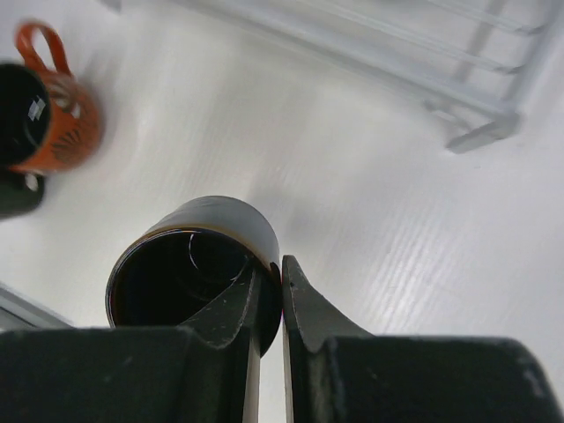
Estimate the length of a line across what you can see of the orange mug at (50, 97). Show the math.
Physical size ~ 10.5 cm
Edges: (50, 27), (50, 172)
Apparent size = 172 - 27 = 145 px
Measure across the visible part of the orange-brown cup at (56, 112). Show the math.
Physical size ~ 10.0 cm
Edges: (53, 171), (60, 39)
Apparent size = sqrt((60 - 53)**2 + (171 - 39)**2) = 132 px
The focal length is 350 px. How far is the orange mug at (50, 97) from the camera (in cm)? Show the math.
Depth = focal length * physical size / apparent size = 350 * 10.5 / 145 = 25.3 cm
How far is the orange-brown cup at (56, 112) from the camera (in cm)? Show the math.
Depth = focal length * physical size / apparent size = 350 * 10.0 / 132 = 26.5 cm
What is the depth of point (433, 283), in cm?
26.1
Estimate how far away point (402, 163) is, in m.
0.258
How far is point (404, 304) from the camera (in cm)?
26.5
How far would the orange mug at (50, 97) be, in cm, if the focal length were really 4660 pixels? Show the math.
Depth = focal length * physical size / apparent size = 4660 * 10.5 / 145 = 337.4 cm
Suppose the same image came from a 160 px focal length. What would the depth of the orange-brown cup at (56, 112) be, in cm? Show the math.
Depth = focal length * physical size / apparent size = 160 * 10.0 / 132 = 12.1 cm
